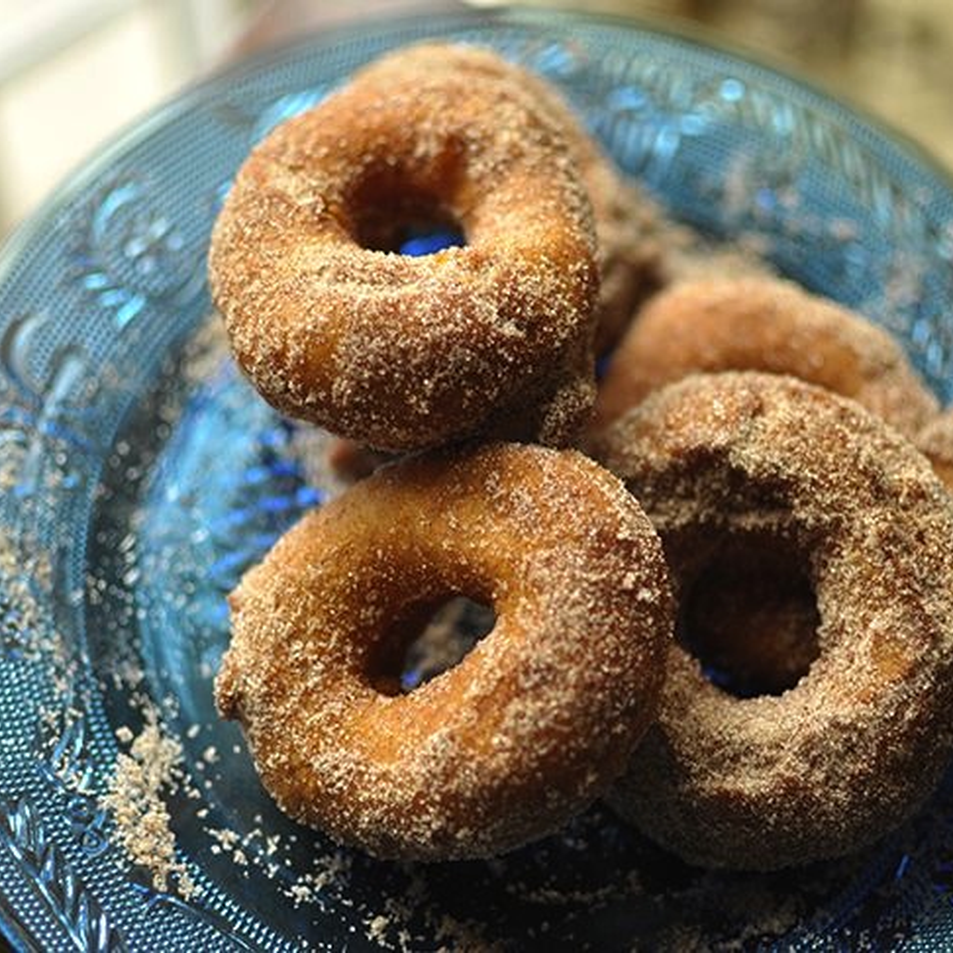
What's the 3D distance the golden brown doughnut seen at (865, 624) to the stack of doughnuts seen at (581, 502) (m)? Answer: 0.053
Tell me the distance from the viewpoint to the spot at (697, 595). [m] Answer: 0.433
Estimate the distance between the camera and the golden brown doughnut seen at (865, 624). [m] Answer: 0.402
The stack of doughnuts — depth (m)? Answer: 0.390
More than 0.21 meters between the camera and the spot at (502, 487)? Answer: yes
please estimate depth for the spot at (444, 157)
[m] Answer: 0.417
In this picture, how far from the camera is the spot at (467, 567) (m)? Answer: 0.395
